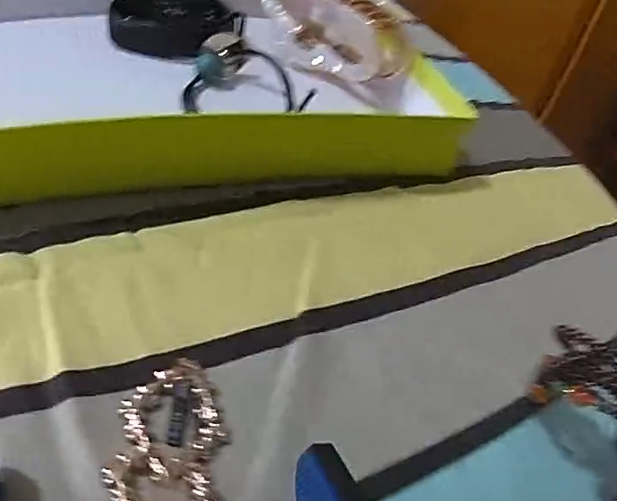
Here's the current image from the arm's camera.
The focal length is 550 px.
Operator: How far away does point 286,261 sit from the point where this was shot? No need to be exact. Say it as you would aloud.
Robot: seven inches
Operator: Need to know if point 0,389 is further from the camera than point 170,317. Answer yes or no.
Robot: no
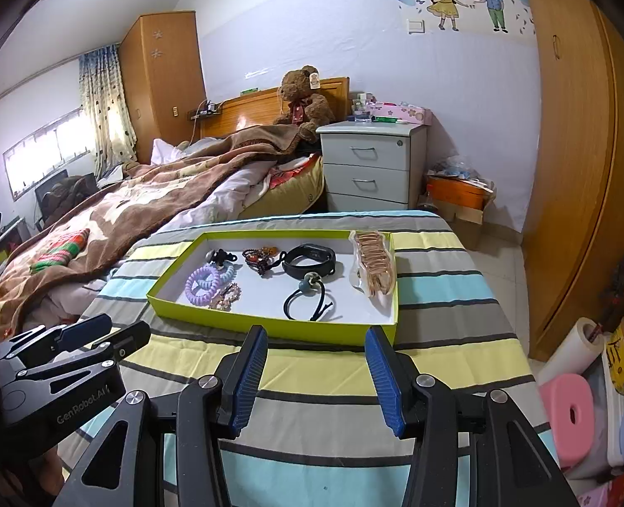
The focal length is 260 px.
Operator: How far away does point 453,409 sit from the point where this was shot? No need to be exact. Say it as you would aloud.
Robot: two inches
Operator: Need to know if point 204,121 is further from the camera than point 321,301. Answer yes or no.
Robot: yes
